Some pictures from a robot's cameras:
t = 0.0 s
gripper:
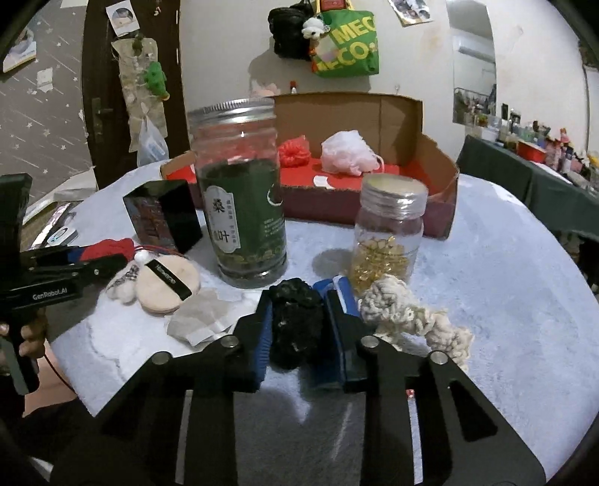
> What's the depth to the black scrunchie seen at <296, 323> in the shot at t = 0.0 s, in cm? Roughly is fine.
10
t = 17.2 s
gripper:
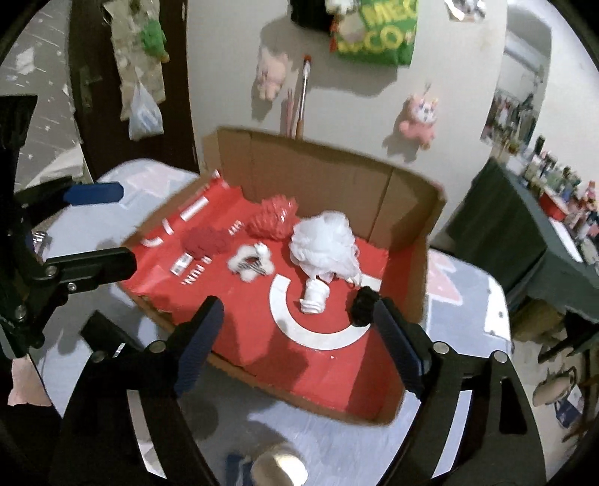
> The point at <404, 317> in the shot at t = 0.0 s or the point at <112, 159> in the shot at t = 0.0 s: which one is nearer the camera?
point at <404, 317> in the shot at t = 0.0 s
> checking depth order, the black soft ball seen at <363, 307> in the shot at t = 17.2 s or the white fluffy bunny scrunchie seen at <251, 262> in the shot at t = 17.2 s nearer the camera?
black soft ball
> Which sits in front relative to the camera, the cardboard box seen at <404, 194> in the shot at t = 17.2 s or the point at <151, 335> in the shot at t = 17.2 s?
point at <151, 335> in the shot at t = 17.2 s
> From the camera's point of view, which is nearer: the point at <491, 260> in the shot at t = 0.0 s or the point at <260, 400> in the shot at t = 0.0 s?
point at <260, 400> in the shot at t = 0.0 s
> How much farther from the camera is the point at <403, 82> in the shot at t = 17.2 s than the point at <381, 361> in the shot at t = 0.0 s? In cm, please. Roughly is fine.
73
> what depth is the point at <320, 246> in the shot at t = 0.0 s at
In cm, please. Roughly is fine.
20
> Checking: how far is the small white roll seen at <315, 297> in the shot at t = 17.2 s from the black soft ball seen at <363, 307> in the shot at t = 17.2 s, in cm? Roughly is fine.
6
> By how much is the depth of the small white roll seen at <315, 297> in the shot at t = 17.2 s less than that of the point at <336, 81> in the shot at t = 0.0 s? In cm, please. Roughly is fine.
78
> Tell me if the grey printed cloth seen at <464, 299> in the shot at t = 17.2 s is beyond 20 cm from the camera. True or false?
True.
